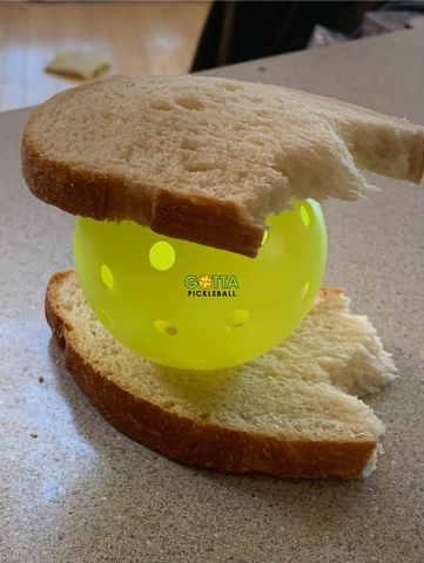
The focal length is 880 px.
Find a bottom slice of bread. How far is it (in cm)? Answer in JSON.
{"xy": [239, 399], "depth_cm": 27.0}
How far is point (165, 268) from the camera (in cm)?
24.6
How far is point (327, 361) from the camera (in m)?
0.282
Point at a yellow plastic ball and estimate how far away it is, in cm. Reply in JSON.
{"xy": [201, 289], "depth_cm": 24.5}
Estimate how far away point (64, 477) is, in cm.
26.1
